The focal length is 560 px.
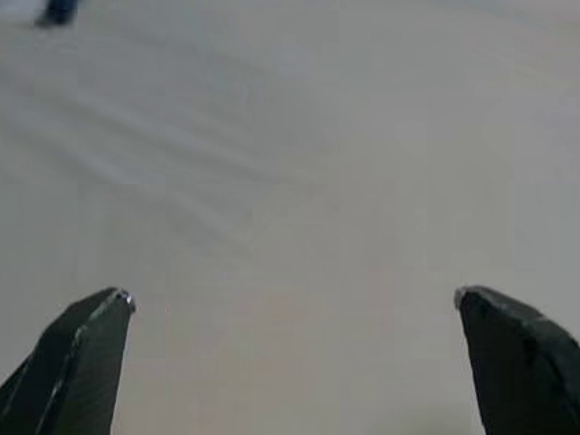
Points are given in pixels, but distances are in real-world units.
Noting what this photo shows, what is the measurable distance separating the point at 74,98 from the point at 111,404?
51.6cm

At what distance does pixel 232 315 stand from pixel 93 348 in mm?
304

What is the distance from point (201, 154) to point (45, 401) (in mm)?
446

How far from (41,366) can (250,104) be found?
511 millimetres

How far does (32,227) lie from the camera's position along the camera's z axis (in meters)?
0.43

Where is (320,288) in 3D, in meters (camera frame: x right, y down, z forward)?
(0.021, 0.052, 0.409)

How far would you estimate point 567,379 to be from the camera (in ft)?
0.25

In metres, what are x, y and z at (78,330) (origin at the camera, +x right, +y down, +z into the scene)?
(-0.032, 0.017, 0.082)

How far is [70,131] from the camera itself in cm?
51.5

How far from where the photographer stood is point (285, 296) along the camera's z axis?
1.313 ft

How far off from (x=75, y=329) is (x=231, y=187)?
0.40 meters

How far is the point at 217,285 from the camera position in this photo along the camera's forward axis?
15.81 inches

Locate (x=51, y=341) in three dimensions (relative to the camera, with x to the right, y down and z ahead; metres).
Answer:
(-0.036, 0.018, 0.080)

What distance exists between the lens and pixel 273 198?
1.551 feet

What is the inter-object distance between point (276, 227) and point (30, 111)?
0.911 ft

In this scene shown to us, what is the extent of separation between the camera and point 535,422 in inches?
3.17

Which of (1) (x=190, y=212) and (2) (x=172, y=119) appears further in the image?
(2) (x=172, y=119)

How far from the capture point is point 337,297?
0.40 metres

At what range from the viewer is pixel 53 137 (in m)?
0.51
